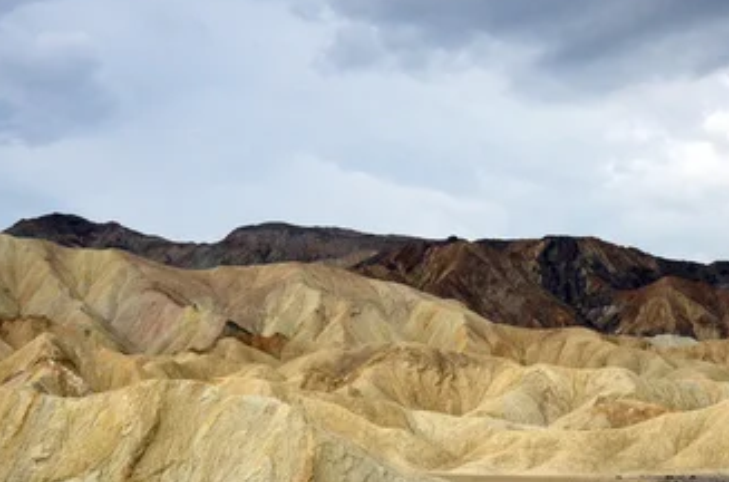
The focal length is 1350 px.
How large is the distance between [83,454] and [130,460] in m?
3.01

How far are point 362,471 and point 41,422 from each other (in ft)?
53.0

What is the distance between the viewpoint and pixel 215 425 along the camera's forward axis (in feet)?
189

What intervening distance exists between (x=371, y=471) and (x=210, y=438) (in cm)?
714

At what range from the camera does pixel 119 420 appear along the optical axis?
59533mm

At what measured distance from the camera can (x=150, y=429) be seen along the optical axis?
5854cm

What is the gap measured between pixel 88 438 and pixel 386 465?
1348 centimetres

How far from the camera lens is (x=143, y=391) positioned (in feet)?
195

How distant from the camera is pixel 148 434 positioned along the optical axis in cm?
5845

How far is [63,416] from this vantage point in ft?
203

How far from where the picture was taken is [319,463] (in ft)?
179

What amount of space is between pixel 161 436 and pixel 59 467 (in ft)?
16.5

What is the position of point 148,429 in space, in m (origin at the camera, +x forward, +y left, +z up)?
(58.45, 9.23, -8.07)

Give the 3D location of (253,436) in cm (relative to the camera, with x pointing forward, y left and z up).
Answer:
(5656, 462, -812)

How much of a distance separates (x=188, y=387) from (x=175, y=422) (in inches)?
64.0

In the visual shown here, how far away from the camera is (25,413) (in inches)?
2479

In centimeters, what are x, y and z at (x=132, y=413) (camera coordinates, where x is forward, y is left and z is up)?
(5919, 1001, -749)

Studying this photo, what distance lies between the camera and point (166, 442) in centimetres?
5853
